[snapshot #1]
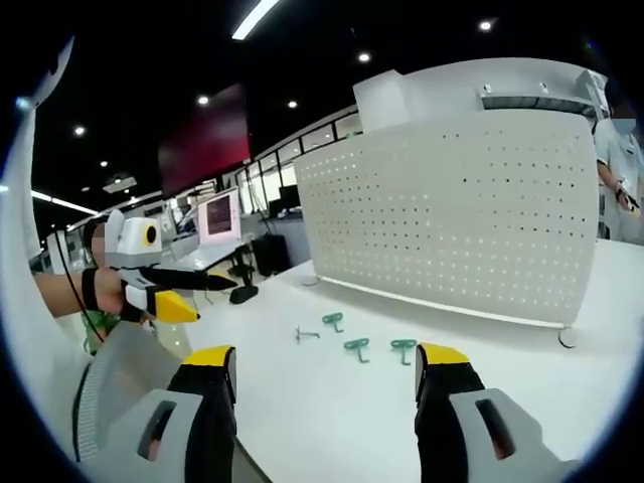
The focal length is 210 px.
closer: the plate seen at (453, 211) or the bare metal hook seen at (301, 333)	the plate
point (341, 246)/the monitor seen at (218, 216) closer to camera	point (341, 246)
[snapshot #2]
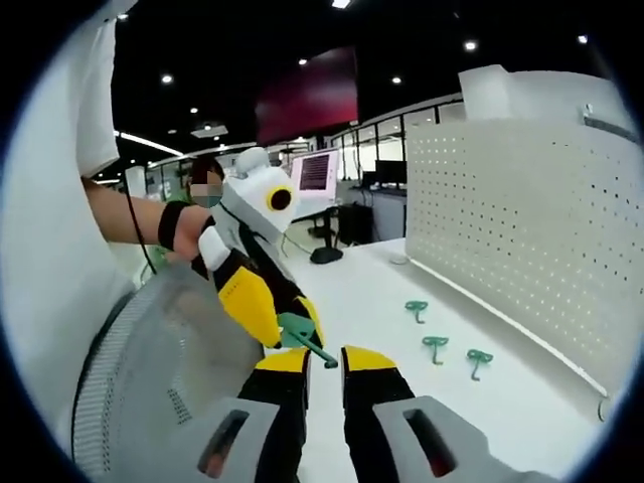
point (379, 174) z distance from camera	281.3 cm
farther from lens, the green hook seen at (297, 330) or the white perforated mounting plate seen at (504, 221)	the white perforated mounting plate
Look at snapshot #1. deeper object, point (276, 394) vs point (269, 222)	point (269, 222)
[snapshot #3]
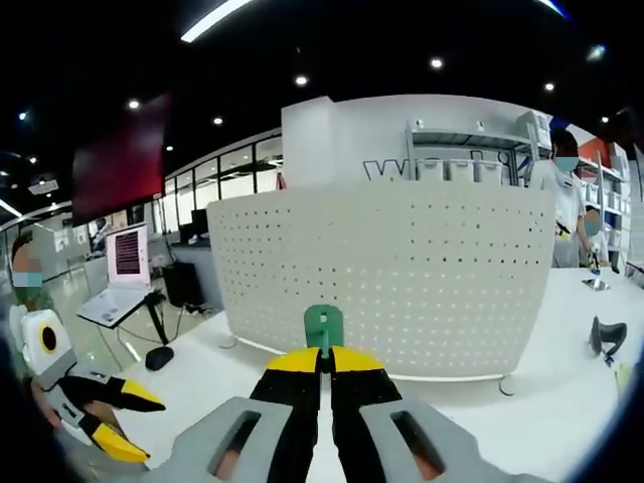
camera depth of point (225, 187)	413.7 cm
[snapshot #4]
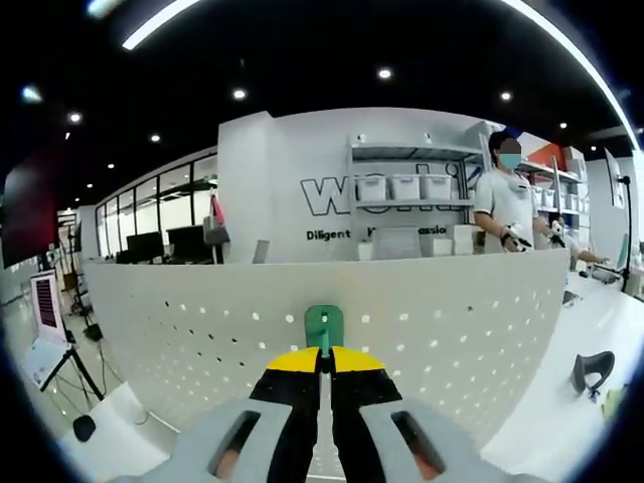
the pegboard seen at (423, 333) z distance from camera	13.1 cm
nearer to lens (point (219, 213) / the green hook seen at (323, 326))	the green hook seen at (323, 326)
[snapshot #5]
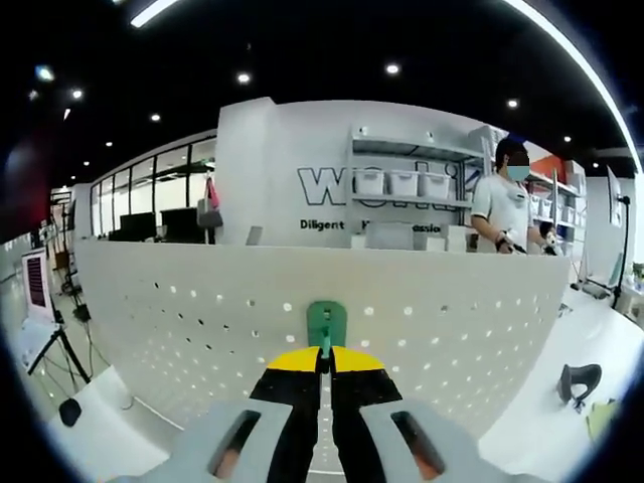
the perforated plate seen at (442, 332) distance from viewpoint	12.7 cm
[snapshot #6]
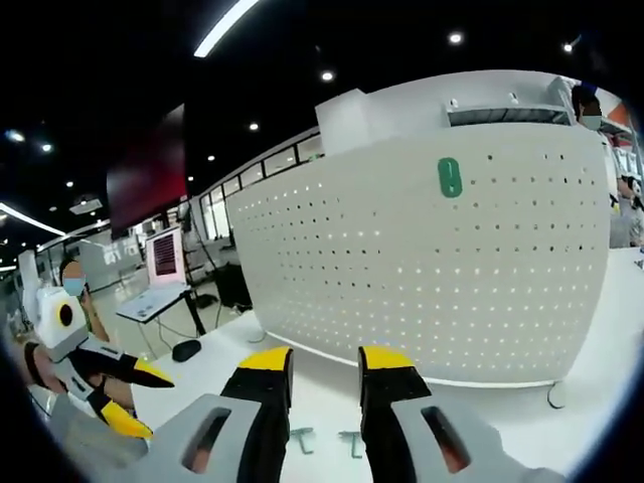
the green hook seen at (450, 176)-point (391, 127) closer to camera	the green hook seen at (450, 176)
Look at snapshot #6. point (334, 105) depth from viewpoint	242.2 cm
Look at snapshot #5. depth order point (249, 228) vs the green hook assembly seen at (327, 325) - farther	point (249, 228)
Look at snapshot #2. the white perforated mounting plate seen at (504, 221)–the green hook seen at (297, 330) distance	39.1 cm
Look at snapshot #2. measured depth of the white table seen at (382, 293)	44.7 cm
